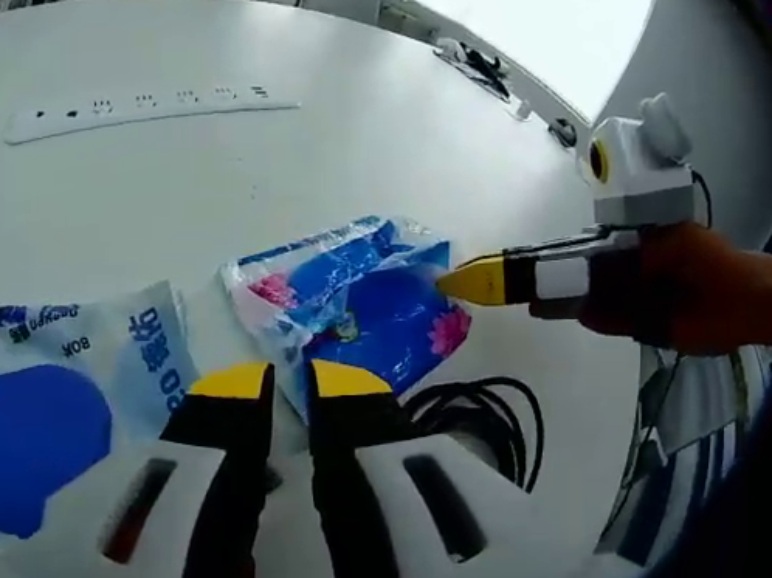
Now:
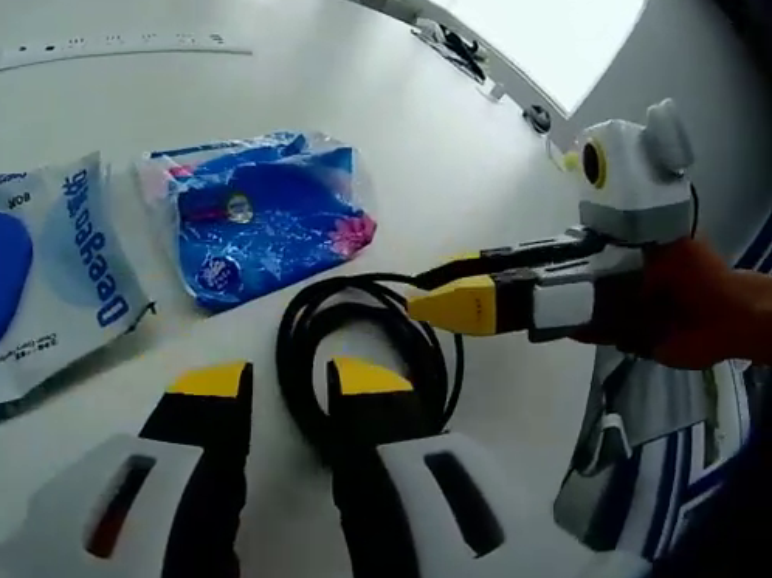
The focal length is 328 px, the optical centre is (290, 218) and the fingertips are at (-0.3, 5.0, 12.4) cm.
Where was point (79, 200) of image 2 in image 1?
[158, 352]
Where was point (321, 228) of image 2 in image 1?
[421, 330]
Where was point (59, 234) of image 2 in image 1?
[139, 390]
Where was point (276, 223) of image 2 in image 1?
[381, 333]
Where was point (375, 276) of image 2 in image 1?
[481, 383]
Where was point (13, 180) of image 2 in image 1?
[62, 319]
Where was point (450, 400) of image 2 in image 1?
[531, 479]
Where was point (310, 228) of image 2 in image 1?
[411, 331]
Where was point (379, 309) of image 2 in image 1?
[475, 409]
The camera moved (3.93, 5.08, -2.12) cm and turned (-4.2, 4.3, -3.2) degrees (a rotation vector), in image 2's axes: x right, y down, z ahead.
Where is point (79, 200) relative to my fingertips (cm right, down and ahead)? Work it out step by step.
Same point in image 1: (158, 352)
Lens distortion: too large to triangulate
Depth by eye ≈ 13.7 cm
Right of the camera ≈ -10.4 cm
Down from the camera ≈ -0.9 cm
From the fingertips = (right, down, depth) - fingertips = (-10.4, -0.9, 13.7) - (-0.3, 5.0, 12.4) = (-10.1, -5.9, 1.3) cm
Between the fingers? no
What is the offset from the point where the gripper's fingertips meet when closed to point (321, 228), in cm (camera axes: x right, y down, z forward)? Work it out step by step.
Same point in image 1: (421, 330)
Lens distortion: too large to triangulate
Depth by eye ≈ 20.0 cm
Right of the camera = (x - centre x) * depth / focal length = (321 - 290) * 20.0 / 328 = 1.9 cm
Down from the camera = (y - centre y) * depth / focal length = (228 - 218) * 20.0 / 328 = 0.6 cm
From the fingertips = (right, down, depth) - fingertips = (1.9, 0.6, 20.0) - (-0.3, 5.0, 12.4) = (2.2, -4.4, 7.6) cm
Between the fingers? no
